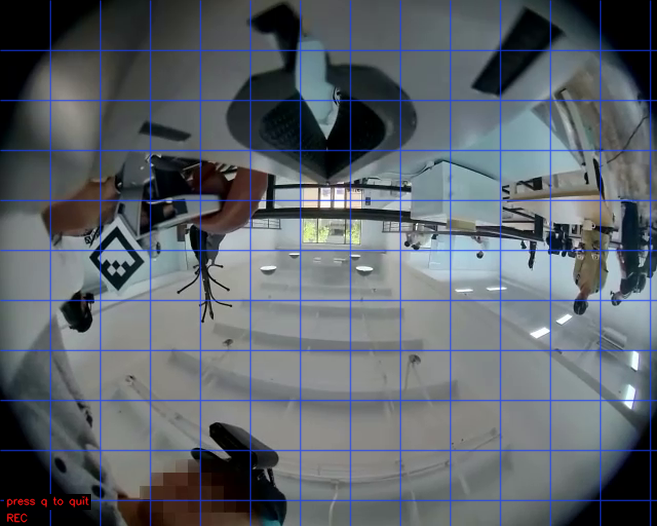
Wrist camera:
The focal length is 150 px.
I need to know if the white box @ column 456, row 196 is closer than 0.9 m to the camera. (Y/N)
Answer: Y.
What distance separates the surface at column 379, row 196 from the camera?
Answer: 6.5 m.
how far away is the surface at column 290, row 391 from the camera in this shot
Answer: 2.1 m.
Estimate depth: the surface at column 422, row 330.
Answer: 3.5 m.
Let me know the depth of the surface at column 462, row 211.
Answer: 0.6 m.
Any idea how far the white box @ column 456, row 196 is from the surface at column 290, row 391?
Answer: 3.2 m.
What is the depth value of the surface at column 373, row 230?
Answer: 6.4 m.
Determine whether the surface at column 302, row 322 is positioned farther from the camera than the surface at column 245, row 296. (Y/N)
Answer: N.
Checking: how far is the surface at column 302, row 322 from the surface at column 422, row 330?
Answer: 3.3 m.
